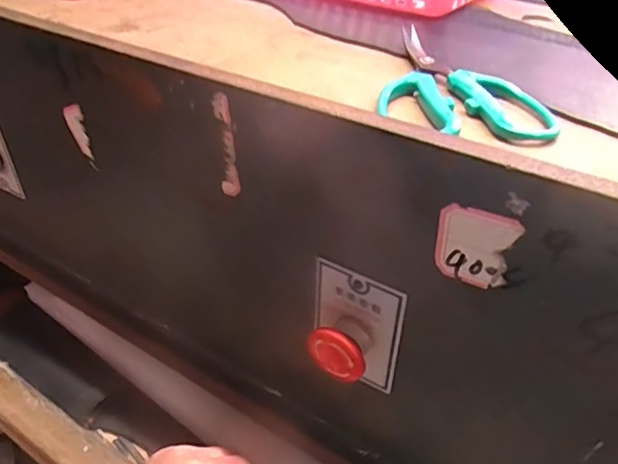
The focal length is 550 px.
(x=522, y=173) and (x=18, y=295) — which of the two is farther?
(x=18, y=295)

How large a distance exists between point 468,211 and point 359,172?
0.496 ft

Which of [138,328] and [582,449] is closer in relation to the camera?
[582,449]

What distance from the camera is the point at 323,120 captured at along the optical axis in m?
0.361

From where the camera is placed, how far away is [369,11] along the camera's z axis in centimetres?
48.0

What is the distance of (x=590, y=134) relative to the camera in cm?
29.6

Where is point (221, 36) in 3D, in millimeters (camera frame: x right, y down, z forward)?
(-69, -154, 429)

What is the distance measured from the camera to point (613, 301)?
244 millimetres

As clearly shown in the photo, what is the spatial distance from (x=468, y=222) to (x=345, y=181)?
0.509 ft

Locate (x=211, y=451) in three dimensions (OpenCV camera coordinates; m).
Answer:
(-0.076, 0.171, 0.425)

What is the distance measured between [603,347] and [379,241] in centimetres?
21.1

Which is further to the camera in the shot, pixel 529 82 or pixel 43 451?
pixel 43 451

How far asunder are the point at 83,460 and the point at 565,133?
1.462 ft

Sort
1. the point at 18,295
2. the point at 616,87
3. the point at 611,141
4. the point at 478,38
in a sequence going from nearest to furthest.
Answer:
the point at 611,141
the point at 616,87
the point at 478,38
the point at 18,295

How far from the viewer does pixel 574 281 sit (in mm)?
250

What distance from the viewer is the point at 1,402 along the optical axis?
50.9 centimetres

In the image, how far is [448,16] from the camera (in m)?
0.460

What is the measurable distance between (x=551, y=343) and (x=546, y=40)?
257 millimetres

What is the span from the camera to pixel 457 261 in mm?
281

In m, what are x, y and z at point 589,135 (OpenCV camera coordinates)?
(0.152, -0.052, 0.296)

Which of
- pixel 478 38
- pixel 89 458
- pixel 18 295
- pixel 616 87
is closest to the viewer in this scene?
pixel 616 87

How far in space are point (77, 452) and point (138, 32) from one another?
0.355m

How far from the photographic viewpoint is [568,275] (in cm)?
25.0
